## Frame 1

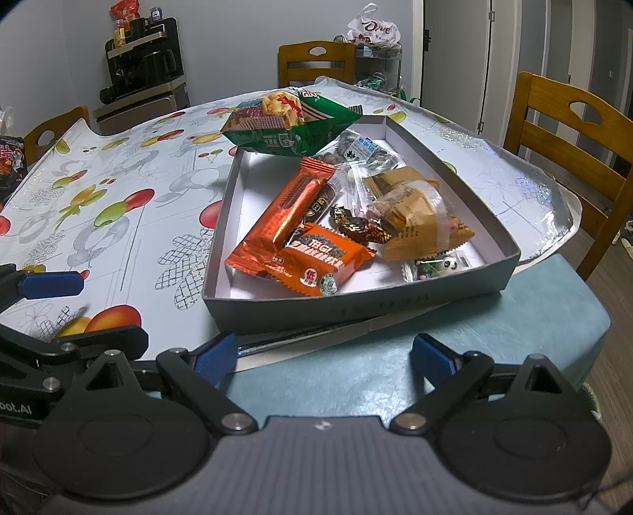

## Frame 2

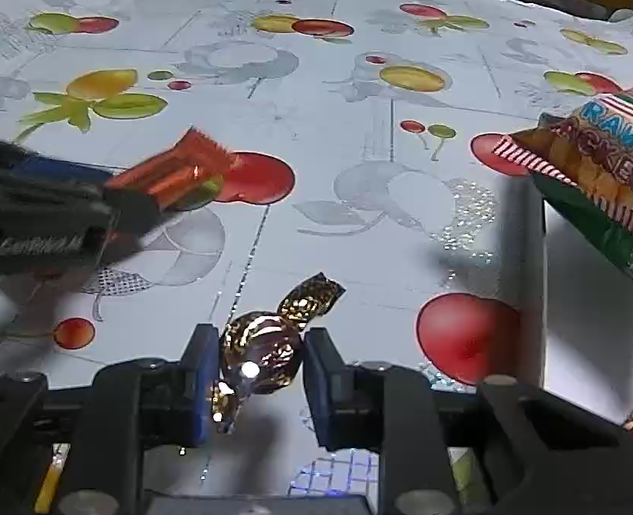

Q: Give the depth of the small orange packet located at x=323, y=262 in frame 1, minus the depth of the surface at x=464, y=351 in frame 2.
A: -46 mm
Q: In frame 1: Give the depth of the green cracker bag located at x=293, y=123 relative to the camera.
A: 239 mm
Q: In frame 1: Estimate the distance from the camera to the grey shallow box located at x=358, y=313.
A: 161 mm
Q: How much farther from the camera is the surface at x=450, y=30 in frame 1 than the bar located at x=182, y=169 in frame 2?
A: 1534 mm
